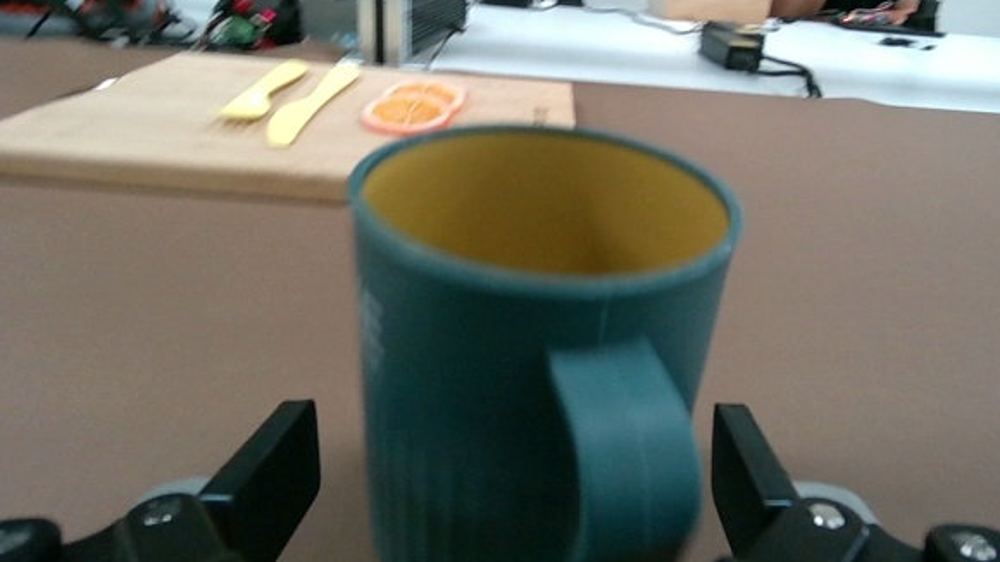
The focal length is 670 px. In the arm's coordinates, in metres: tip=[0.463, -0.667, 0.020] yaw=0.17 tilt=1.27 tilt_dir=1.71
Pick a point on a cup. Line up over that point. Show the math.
Cup: pixel (504, 507)
Spot straight below the gripper: (509, 517)
Offset right in the picture ≈ -0.001 m
Offset up in the picture ≈ -0.042 m
Picture right, in the arm's axes = (cos(yaw), sin(yaw)) = (cos(0.17), sin(0.17)) = (0.986, 0.169)
Picture up, in the arm's axes = (-sin(yaw), cos(yaw)) = (-0.169, 0.986)
Move = offset right * picture right + offset up * picture up = -0.001 * (0.986, 0.169) + (-0.042) * (-0.169, 0.986) = (0.006, -0.042) m
Goal = tip + move = (0.463, -0.667) + (0.006, -0.042) = (0.469, -0.709) m
Length of the move = sqrt(0.006^2 + (-0.042)^2) = 0.042 m
Lined up before moving (within 0.02 m)? 0.042 >= 0.02, so no
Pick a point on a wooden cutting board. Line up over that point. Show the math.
Wooden cutting board: pixel (150, 130)
Spot straight below the gripper: (509, 517)
Offset right in the picture ≈ -0.221 m
Offset up in the picture ≈ 0.238 m
Picture right, in the arm's axes = (cos(yaw), sin(yaw)) = (cos(0.17), sin(0.17)) = (0.986, 0.169)
Picture up, in the arm's axes = (-sin(yaw), cos(yaw)) = (-0.169, 0.986)
Move = offset right * picture right + offset up * picture up = -0.221 * (0.986, 0.169) + 0.238 * (-0.169, 0.986) = (-0.258, 0.197) m
Goal = tip + move = (0.463, -0.667) + (-0.258, 0.197) = (0.205, -0.470) m
Length of the move = sqrt((-0.258)^2 + 0.197^2) = 0.325 m
Lined up before moving (within 0.02 m)? 0.325 >= 0.02, so no
